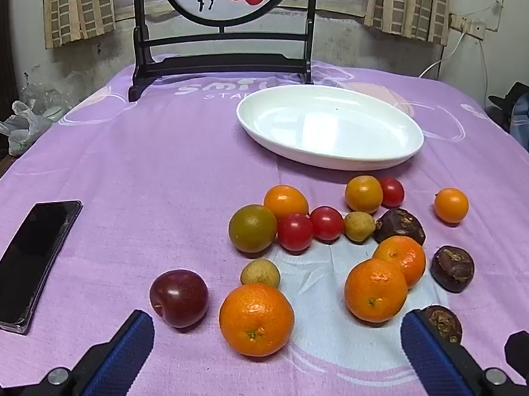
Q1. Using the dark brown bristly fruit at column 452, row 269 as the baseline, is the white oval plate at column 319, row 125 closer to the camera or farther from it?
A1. farther

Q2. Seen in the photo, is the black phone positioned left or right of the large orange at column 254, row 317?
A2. left

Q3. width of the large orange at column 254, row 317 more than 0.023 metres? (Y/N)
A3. Y

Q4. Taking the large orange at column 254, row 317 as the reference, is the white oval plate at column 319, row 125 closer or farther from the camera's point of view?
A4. farther

